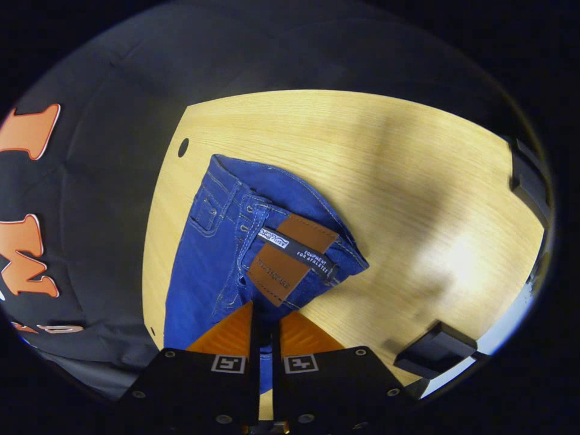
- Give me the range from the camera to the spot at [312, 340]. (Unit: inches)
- roughly 3 in
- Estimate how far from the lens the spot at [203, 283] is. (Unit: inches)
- roughly 10 in
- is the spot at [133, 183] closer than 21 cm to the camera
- no
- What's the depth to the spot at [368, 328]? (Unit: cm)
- roughly 14 cm
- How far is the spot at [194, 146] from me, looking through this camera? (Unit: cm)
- roughly 35 cm
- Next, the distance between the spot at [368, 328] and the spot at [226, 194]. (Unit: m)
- roughly 0.24 m
